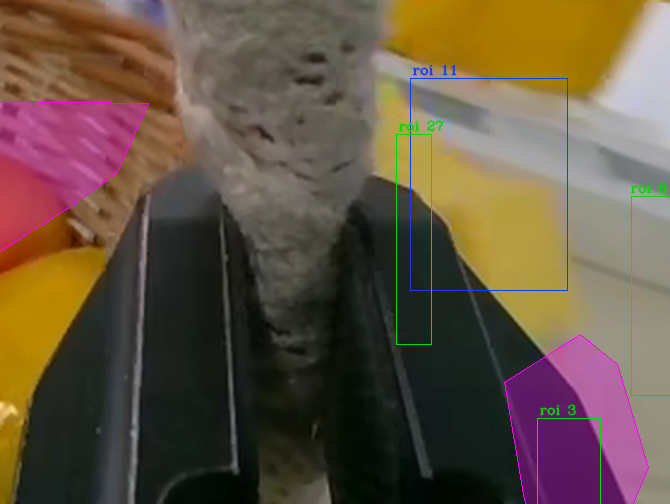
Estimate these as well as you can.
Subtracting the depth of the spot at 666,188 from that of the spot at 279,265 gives -15.3 in.
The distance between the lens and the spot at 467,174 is 14.2 in.
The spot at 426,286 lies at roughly 2.8 in from the camera.
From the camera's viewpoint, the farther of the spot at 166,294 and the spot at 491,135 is the spot at 491,135.
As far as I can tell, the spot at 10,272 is 8.3 in from the camera.
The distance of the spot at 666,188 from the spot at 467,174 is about 5.7 in.
